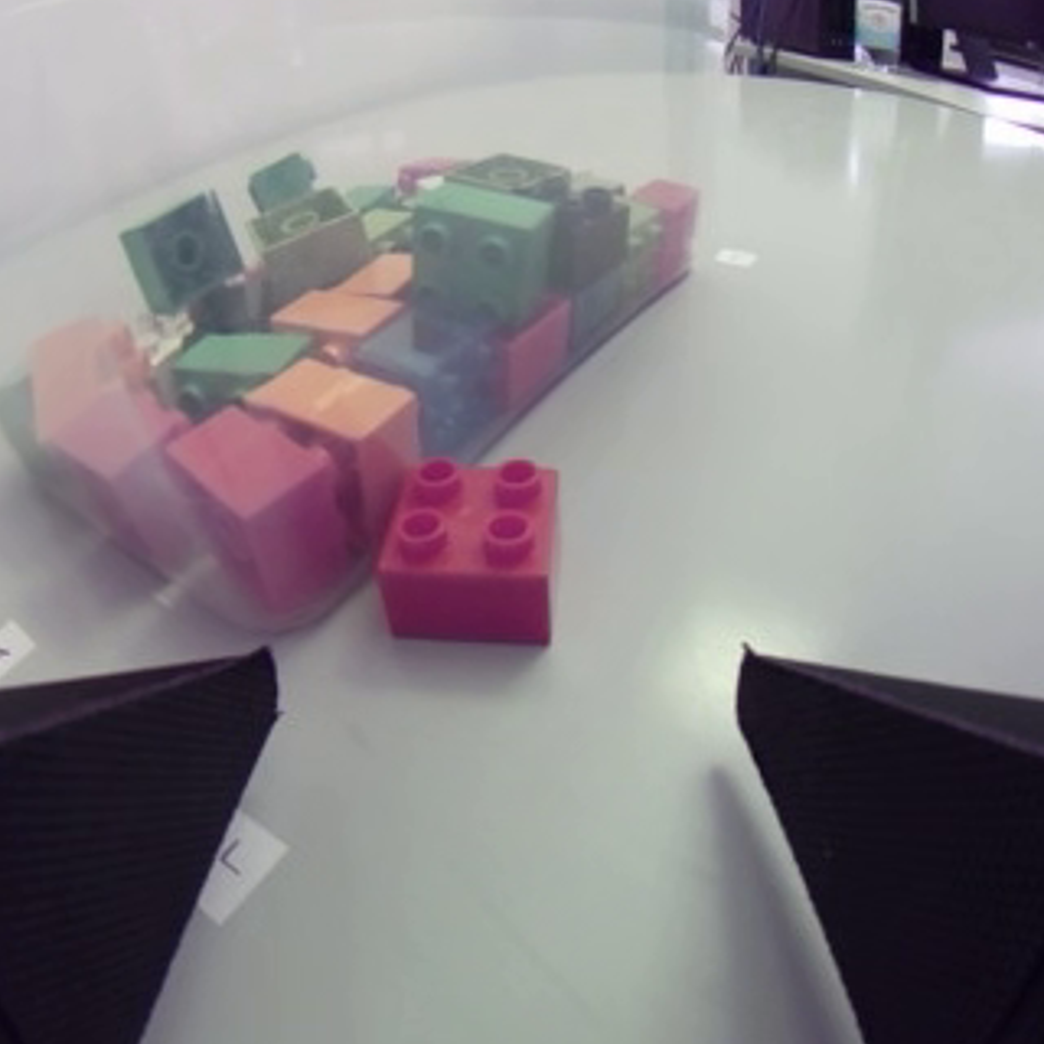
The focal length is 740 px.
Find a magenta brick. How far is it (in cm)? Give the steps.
Pixel: (464, 562)
Opposite edges: (384, 545), (553, 554)
Size in pixels = sqrt((553 - 384)^2 + (554 - 545)^2) = 169 px
True size: about 3.1 cm
Distance from the camera = focal length * true size / size in pixels = 740 * 3.1 / 169 = 13.6 cm
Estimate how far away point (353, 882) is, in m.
0.10
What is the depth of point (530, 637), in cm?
13.7
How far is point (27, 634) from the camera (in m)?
0.15
